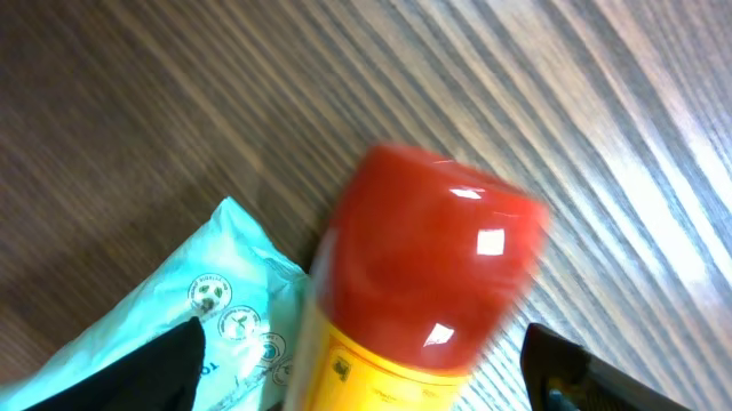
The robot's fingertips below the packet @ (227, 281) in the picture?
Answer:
yes
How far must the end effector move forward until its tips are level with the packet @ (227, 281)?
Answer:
1.4 in
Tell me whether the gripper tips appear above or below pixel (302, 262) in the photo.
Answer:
below
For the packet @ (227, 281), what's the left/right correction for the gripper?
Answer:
1.9 in left
